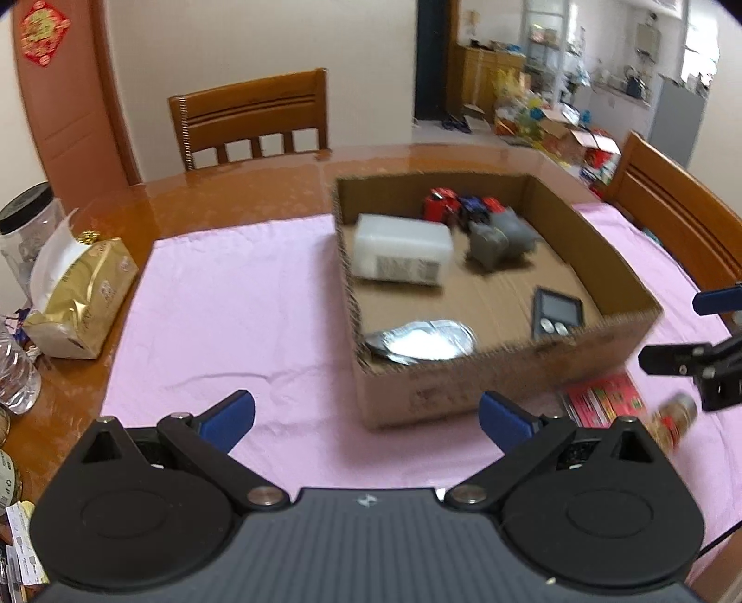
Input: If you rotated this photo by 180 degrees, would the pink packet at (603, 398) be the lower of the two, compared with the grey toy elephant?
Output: no
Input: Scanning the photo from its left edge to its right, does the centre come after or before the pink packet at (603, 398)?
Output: before
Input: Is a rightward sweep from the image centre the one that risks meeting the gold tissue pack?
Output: no
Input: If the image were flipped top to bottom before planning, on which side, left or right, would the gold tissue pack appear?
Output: left
